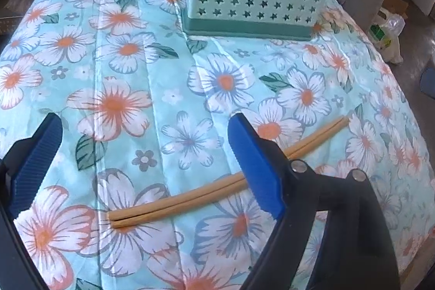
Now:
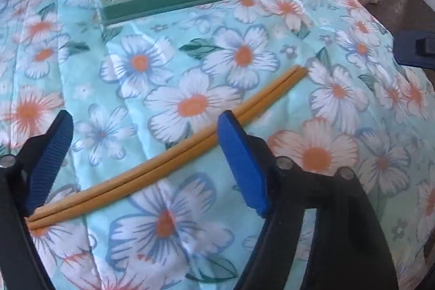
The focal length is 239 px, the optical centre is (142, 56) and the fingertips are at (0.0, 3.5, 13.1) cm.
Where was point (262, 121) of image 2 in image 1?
[314, 154]
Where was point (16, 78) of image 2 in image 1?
[98, 66]
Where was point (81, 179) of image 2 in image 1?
[170, 180]
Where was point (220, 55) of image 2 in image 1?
[291, 92]
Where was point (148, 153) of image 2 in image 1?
[231, 165]
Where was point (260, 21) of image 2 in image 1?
[321, 70]
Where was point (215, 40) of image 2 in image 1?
[288, 78]
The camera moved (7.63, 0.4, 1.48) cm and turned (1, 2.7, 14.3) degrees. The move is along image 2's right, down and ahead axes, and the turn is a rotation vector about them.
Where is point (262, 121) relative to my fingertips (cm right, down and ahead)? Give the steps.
Same point in image 1: (314, 154)
Lens distortion: too large to triangulate
Depth ≈ 14.7 cm
Right of the camera ≈ 8.4 cm
Down from the camera ≈ 4.6 cm
Offset = (right, down, depth) - fingertips = (8.4, 4.6, 14.7) - (0.0, 3.5, 13.1) = (8.4, 1.1, 1.6) cm
Would closing now pinch that exact spot? no
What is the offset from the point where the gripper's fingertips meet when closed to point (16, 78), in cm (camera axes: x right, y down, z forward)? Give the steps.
Same point in image 1: (98, 66)
Lens distortion: too large to triangulate
Depth ≈ 21.4 cm
Right of the camera ≈ -12.7 cm
Down from the camera ≈ 2.2 cm
Offset = (right, down, depth) - fingertips = (-12.7, 2.2, 21.4) - (0.0, 3.5, 13.1) = (-12.7, -1.3, 8.3) cm
Would closing now pinch that exact spot? no
